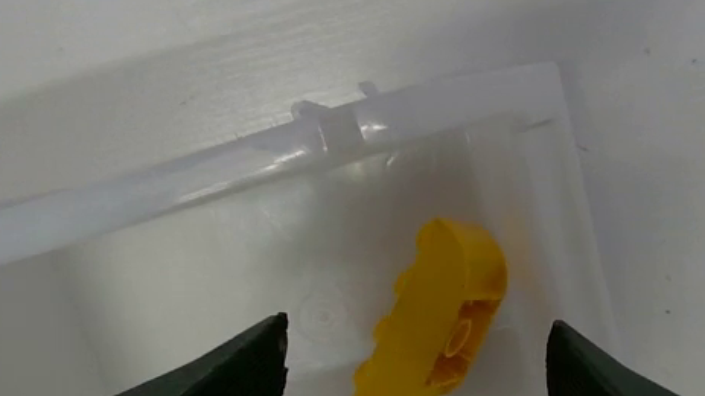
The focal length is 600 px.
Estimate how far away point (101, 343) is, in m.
0.203
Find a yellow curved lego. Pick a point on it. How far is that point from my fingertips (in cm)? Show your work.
Where the fingertips would meet: at (414, 329), depth ~ 14.9 cm
Yellow curved lego: at (433, 320), depth ~ 16.9 cm
Forward = object depth - fingertip depth = 16.9 - 14.9 = 2.0 cm
Right of the fingertips ~ 0.5 cm
Down from the fingertips ~ 0.0 cm
Total distance = sqrt(forward**2 + right**2 + down**2) = sqrt(2.0**2 + 0.5**2 + 0.0**2) = 2.1 cm
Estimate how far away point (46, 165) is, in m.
0.192
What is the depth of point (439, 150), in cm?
19.3
